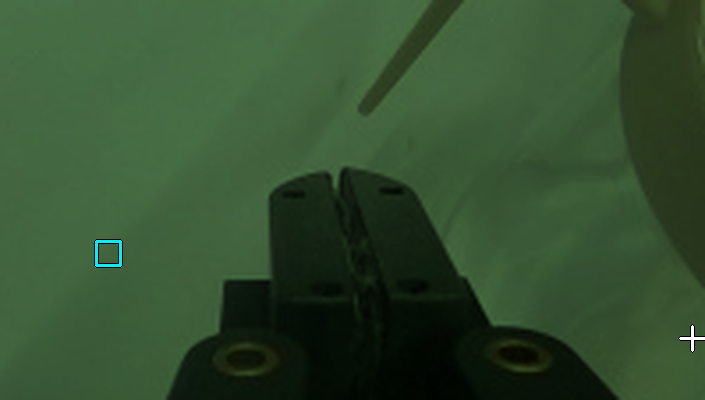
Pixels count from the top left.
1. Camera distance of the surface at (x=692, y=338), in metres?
0.201 m
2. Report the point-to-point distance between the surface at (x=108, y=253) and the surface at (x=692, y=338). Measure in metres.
0.146 m
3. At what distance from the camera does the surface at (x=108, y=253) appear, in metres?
0.165 m
